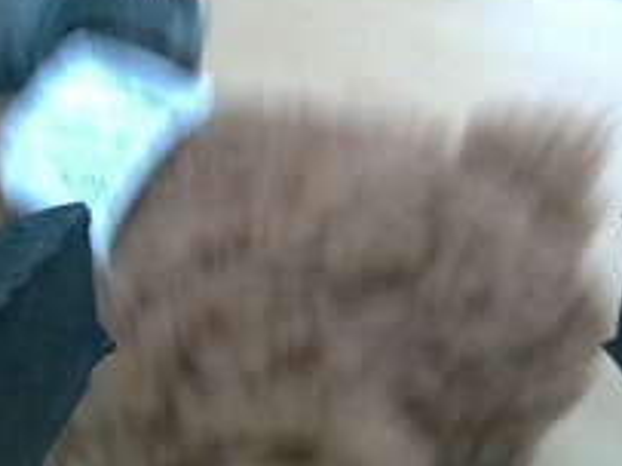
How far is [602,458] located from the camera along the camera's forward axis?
0.228 m

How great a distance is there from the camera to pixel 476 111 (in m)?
0.388

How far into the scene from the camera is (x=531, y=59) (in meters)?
0.426

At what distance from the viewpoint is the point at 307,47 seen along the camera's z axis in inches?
18.28

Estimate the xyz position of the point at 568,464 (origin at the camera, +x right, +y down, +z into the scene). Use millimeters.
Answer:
(86, 77, 228)

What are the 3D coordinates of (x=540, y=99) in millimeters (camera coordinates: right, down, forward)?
(135, -79, 392)

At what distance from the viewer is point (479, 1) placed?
496mm

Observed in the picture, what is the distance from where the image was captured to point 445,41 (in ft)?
1.491

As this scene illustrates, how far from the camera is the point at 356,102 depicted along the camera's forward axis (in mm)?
405

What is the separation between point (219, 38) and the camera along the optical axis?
488 mm

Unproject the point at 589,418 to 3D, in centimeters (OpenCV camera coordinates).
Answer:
(9.8, 6.5, 23.9)

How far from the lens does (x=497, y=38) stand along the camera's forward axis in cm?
45.0
